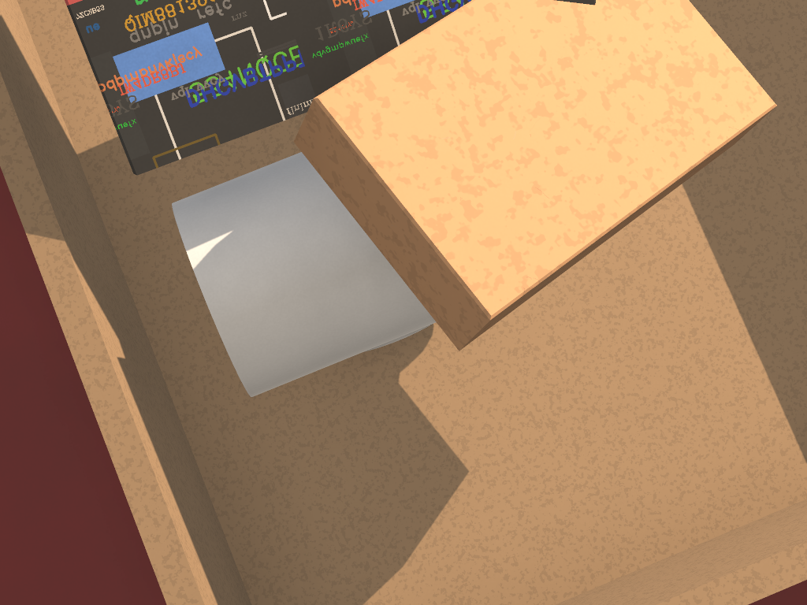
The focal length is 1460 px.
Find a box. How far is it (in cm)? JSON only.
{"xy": [524, 141], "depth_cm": 43.8}
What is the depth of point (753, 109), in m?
0.464
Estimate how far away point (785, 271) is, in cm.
57.0
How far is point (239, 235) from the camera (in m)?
0.467
